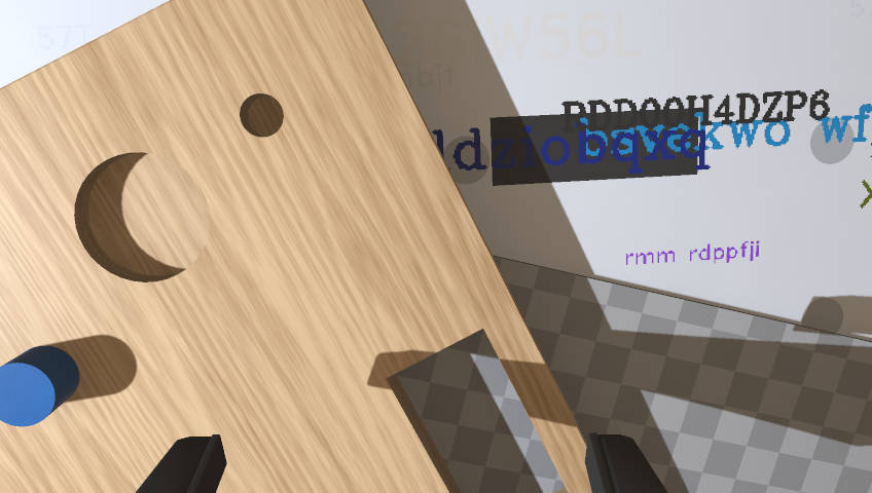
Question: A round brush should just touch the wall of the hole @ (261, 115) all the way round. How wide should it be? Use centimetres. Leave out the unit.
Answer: 1

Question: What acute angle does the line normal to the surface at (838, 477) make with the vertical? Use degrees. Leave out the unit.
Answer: 0

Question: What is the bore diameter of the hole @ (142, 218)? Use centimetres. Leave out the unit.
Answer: 3

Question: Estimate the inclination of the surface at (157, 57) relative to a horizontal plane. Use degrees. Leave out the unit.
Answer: 0

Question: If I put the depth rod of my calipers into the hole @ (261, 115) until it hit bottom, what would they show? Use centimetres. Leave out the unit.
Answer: 1

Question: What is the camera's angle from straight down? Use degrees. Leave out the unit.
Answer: 11

